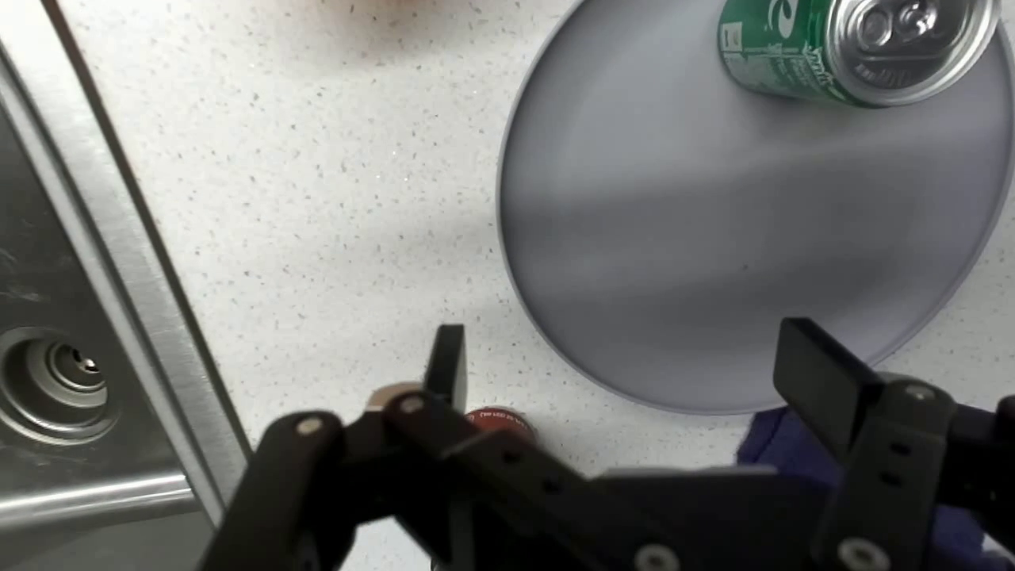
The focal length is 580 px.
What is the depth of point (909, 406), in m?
0.109
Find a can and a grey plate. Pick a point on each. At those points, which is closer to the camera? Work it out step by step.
Can: at (854, 52), depth ≈ 18.8 cm
Grey plate: at (720, 208), depth ≈ 31.2 cm
Depths: 18.8 < 31.2
Closer to the camera: can
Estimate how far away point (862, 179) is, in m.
0.309
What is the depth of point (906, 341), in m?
0.333
